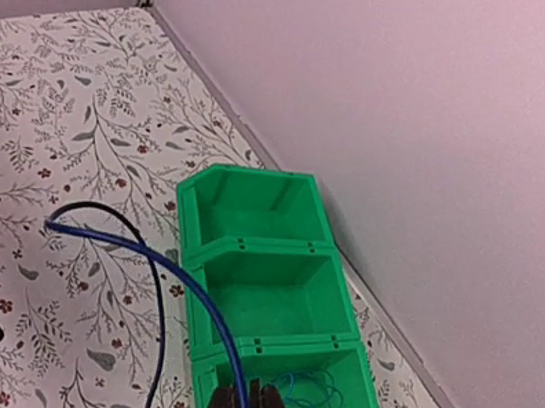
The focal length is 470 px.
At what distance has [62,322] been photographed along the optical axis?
46.3 cm

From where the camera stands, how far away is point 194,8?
83.0 cm

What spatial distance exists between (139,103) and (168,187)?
6.89 inches

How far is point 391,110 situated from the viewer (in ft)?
1.864

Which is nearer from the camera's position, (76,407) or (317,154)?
(76,407)

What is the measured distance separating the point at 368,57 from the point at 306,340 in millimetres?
353

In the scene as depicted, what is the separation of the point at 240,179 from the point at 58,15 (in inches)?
20.59

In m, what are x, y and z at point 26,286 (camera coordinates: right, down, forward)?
(-0.271, 0.097, 0.469)

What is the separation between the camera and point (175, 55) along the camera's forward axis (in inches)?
32.91

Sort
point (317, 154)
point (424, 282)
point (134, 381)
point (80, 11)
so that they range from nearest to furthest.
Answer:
point (134, 381)
point (424, 282)
point (317, 154)
point (80, 11)

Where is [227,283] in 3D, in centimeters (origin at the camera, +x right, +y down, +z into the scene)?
(-5.4, 9.8, 57.1)

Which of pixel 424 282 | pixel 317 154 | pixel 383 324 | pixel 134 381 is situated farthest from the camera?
pixel 317 154

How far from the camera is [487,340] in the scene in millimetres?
538

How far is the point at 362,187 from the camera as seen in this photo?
639mm

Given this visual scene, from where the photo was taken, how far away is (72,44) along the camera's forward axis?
2.457ft

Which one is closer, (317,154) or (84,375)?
(84,375)

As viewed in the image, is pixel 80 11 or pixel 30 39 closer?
pixel 30 39

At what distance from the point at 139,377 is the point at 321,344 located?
19.4 centimetres

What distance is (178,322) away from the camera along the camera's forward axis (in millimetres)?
520

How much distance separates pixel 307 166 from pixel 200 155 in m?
0.163

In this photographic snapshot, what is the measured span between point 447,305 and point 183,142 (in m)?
0.447

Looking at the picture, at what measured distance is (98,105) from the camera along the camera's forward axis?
683 mm

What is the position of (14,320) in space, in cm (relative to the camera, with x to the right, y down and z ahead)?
(-27.3, 13.1, 44.0)
